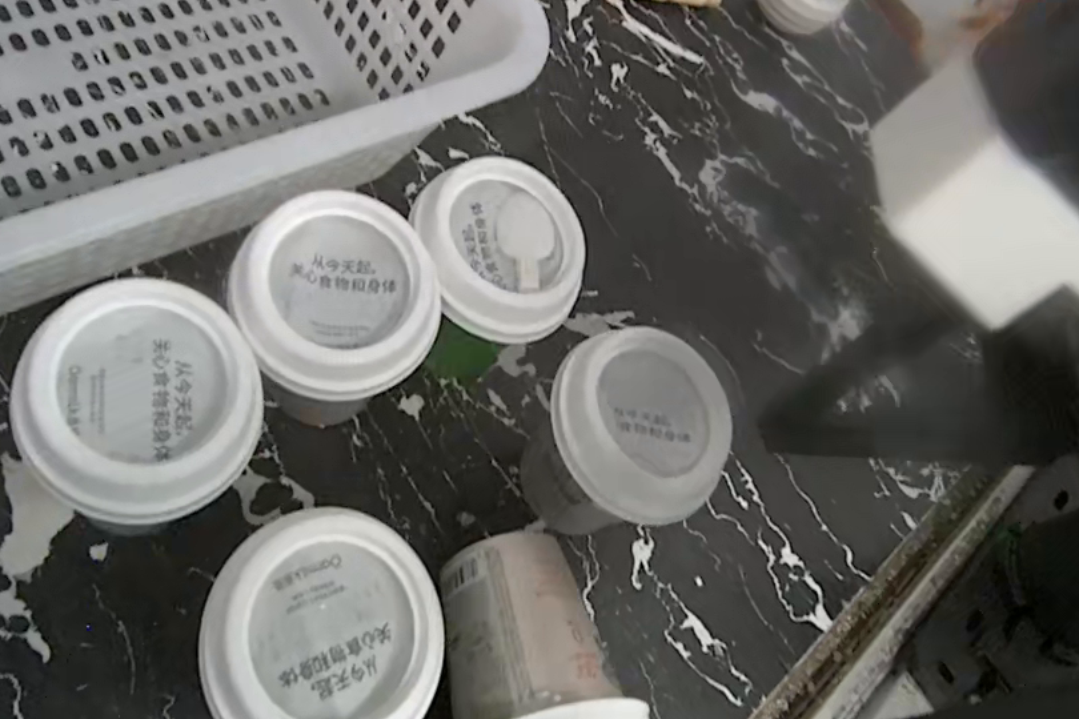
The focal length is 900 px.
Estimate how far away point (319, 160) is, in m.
0.291
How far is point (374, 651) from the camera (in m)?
0.268
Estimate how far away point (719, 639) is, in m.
0.390
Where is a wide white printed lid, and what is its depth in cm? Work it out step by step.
Pixel: (325, 623)
Edges: (200, 647), (442, 647)
Apparent size = 442 - 200 = 242 px
Physical size: about 6.8 cm
Distance from the camera = focal length * physical size / apparent size = 900 * 6.8 / 242 = 25.3 cm
